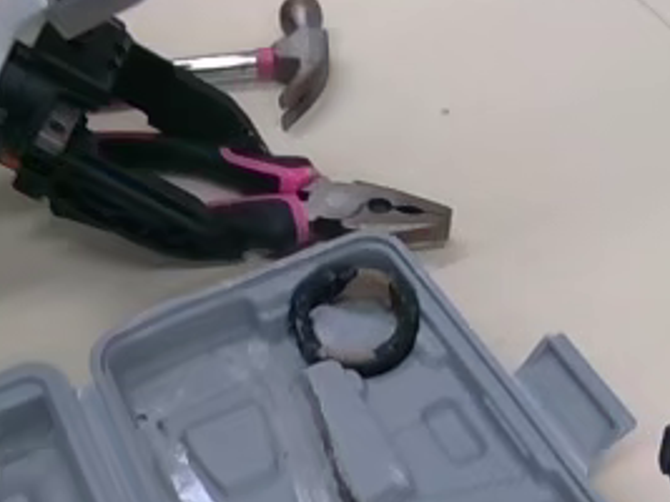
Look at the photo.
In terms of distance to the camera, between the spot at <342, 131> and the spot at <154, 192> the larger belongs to the spot at <342, 131>.
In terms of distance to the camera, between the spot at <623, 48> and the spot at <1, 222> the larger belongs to the spot at <623, 48>.
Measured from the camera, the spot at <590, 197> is 41.8 cm away.
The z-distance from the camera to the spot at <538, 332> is 36.9 cm.
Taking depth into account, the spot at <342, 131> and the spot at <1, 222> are 15.1 cm apart.
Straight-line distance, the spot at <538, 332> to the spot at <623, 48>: 18.1 cm.
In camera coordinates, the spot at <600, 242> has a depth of 40.2 cm.
